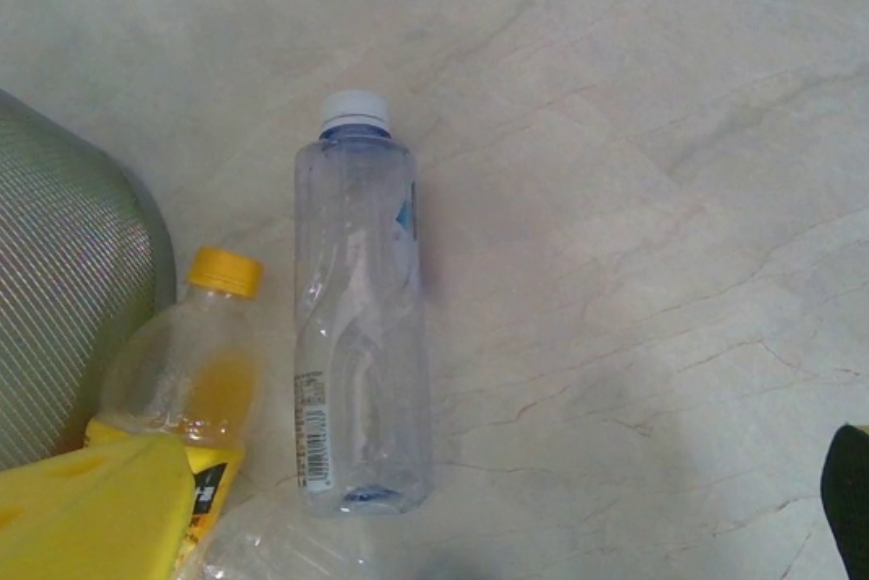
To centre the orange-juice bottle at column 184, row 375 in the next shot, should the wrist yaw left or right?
left

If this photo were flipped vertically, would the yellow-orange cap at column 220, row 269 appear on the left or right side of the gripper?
left

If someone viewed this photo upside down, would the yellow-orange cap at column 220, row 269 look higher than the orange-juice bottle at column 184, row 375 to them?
no

